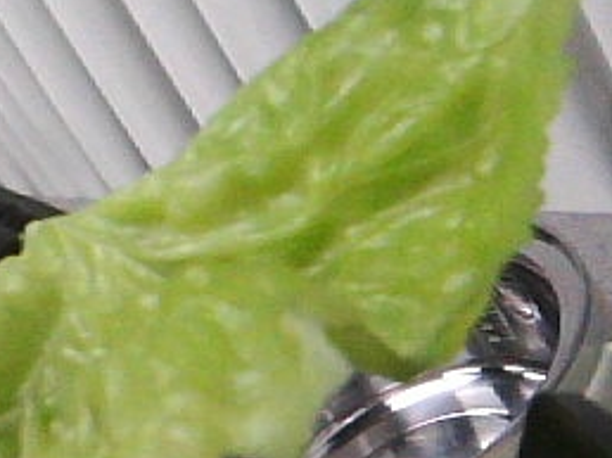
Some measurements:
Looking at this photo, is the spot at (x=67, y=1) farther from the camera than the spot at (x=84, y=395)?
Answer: yes
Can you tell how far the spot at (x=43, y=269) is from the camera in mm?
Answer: ~129 mm
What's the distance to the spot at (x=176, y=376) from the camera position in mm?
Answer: ~112 mm
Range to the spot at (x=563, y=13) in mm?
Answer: ~121 mm
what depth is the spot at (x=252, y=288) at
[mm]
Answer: ~116 mm
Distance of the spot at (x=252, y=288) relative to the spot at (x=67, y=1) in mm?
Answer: ~1072 mm
